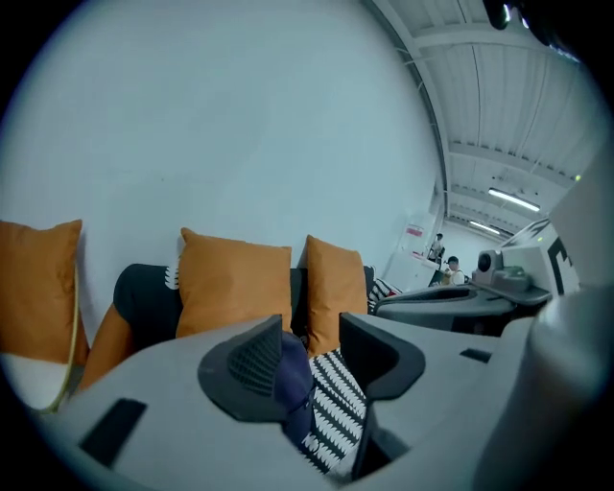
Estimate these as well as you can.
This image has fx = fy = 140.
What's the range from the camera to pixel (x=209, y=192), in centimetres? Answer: 40 centimetres
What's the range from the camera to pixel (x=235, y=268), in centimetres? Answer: 37 centimetres
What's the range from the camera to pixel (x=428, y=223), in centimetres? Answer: 129 centimetres
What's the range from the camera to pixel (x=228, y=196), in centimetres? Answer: 45 centimetres
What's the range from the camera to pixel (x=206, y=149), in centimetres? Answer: 35 centimetres
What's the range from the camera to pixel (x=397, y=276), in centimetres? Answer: 147 centimetres
